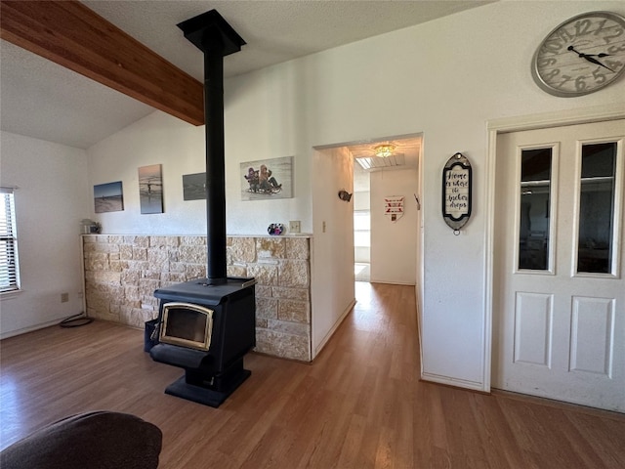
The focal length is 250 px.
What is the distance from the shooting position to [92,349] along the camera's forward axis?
2.66 m

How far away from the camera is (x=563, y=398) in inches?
70.0

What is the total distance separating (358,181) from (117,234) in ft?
17.1

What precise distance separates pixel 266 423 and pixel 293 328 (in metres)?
0.82

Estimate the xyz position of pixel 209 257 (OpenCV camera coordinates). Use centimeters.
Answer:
(-88, 20, 212)

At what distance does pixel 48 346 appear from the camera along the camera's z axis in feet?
8.98

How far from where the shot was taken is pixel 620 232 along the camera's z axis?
163cm

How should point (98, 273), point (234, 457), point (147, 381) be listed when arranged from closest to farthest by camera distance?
point (234, 457), point (147, 381), point (98, 273)

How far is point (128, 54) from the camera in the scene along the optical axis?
1.97m

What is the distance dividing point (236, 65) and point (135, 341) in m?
3.17

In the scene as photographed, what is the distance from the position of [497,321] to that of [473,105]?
1.65 metres

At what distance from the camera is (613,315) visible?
1662 mm

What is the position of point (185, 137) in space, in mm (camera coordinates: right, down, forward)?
(-1457, -1111, 2842)

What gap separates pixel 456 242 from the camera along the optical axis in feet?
6.31

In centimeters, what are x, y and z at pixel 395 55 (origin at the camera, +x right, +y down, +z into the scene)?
(67, -145, 201)

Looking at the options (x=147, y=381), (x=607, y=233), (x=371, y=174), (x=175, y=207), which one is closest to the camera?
(x=607, y=233)

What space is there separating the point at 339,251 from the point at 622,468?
97.6 inches

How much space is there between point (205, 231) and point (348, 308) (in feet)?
7.29

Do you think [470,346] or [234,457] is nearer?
[234,457]

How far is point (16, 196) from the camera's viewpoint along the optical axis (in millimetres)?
3023

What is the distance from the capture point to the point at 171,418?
1702 millimetres

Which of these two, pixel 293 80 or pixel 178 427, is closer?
pixel 178 427

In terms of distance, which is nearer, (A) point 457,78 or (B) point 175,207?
(A) point 457,78
